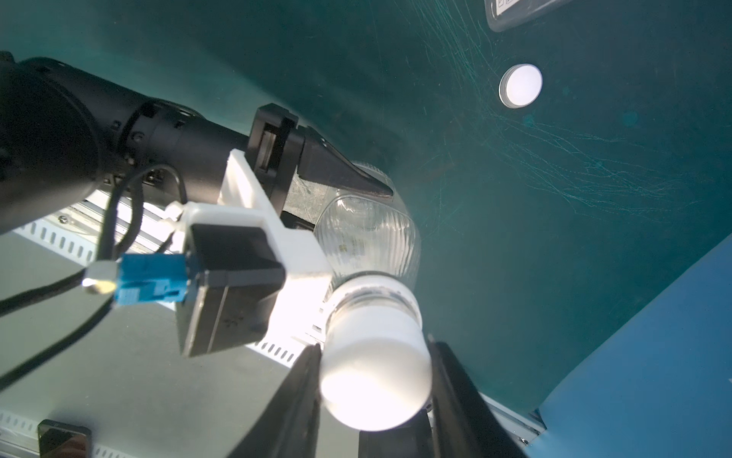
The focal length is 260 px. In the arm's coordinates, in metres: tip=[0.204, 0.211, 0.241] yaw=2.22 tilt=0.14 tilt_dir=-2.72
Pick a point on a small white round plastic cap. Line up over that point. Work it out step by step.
Small white round plastic cap: pixel (519, 88)
Going straight down, the gripper lands at: (366, 193)
Error right in the picture ≈ 0.165 m
Error up in the picture ≈ 0.111 m
Picture right, in the arm's axes = (cos(yaw), sin(yaw)) = (cos(2.22), sin(2.22)) = (-0.605, 0.797)
Picture up, in the arm's axes = (-sin(yaw), cos(yaw)) = (-0.797, -0.605)
Move = error right · picture right + error up · picture up = 0.165 · (-0.605, 0.797) + 0.111 · (-0.797, -0.605) = (-0.188, 0.064) m
Target = tip + move = (0.204, 0.211) + (-0.188, 0.064) = (0.016, 0.275) m
Length of the move = √((-0.188)² + 0.064²) = 0.199 m
Lined up before the move (within 0.02 m)? 0.199 ≥ 0.02, so no
